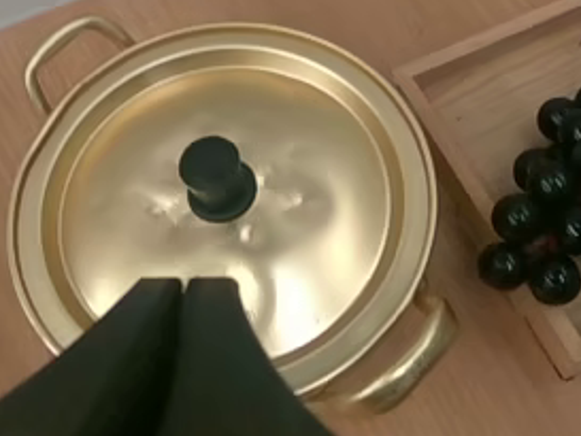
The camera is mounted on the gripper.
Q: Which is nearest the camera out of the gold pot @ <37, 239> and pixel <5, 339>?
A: gold pot @ <37, 239>
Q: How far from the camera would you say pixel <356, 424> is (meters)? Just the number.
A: 0.366
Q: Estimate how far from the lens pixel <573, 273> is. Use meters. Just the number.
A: 0.341
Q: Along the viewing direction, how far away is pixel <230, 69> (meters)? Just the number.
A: 0.365
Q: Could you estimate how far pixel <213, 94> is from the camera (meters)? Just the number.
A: 0.358
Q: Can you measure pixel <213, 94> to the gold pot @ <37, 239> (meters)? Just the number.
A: 0.095
